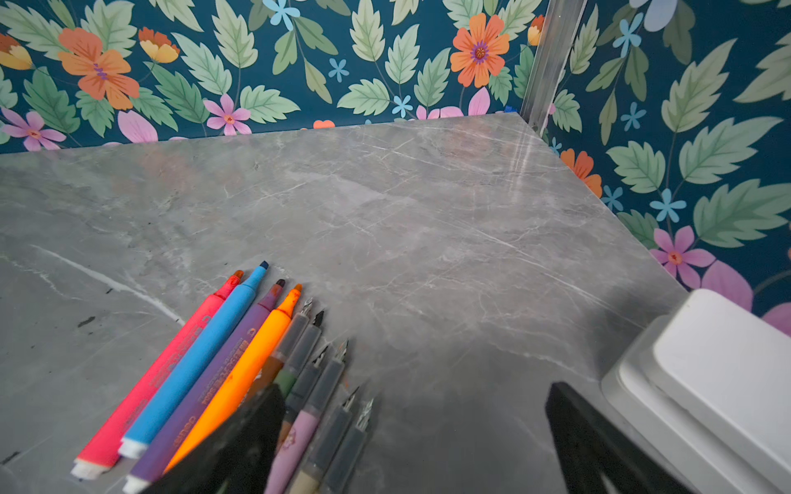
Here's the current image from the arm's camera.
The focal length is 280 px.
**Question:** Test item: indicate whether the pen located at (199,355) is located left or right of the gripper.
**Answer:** left

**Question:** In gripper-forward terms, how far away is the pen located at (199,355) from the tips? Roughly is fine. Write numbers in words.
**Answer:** sixty-one millimetres

